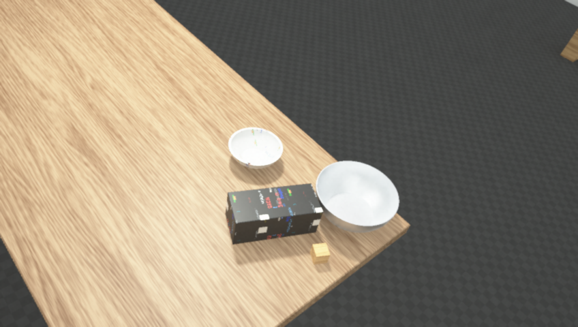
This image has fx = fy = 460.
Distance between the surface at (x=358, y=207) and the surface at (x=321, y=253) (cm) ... 15.9 cm
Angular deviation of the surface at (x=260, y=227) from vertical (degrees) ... 0 degrees
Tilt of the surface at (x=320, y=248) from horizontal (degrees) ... 0 degrees
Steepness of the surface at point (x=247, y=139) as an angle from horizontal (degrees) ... 52 degrees
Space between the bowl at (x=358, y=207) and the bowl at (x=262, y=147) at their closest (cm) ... 9.3 cm
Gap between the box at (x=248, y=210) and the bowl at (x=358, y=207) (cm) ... 0.4 cm
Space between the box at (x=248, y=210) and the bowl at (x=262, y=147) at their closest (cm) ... 7.9 cm
